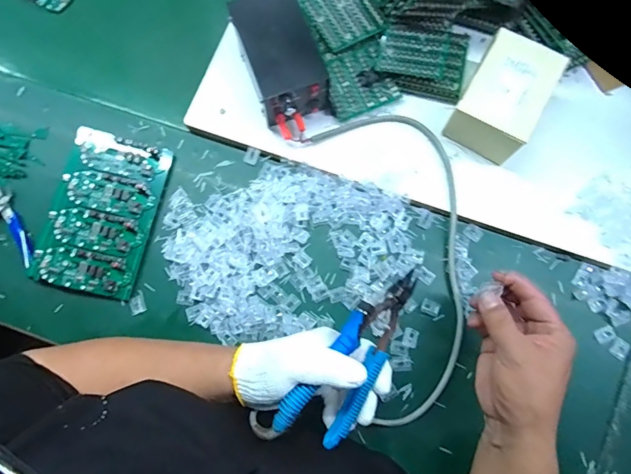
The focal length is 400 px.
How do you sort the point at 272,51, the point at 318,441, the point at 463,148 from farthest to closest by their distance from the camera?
the point at 463,148 > the point at 272,51 > the point at 318,441

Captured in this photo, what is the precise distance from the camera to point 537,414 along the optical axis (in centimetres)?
33.6

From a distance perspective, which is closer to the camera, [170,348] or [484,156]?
[170,348]

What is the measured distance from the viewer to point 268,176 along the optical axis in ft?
1.663

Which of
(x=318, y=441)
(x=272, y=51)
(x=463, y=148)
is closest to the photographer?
(x=318, y=441)

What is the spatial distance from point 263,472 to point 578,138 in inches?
20.94

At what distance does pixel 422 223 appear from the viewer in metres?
0.499

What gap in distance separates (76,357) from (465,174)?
18.68 inches

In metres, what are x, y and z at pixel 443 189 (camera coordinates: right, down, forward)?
(0.158, -0.058, 0.499)

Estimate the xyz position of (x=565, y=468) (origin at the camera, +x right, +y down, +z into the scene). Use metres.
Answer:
(0.280, 0.259, 0.453)

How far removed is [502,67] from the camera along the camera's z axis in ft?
1.524

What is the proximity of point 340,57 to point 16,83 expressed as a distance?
423 millimetres

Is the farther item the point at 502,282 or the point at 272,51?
the point at 272,51

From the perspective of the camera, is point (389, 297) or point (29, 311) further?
point (29, 311)

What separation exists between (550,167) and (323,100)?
302 mm

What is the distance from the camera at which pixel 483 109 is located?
0.452 meters

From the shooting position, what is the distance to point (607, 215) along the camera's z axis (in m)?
0.477

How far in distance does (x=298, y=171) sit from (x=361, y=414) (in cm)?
28.7

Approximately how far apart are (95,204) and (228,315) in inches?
8.15

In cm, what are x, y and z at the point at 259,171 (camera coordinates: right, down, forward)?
(-7.1, -8.3, 51.0)

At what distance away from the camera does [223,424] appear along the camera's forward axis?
332 millimetres

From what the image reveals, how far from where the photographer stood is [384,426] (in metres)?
0.449

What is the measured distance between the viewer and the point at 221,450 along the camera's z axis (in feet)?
0.944
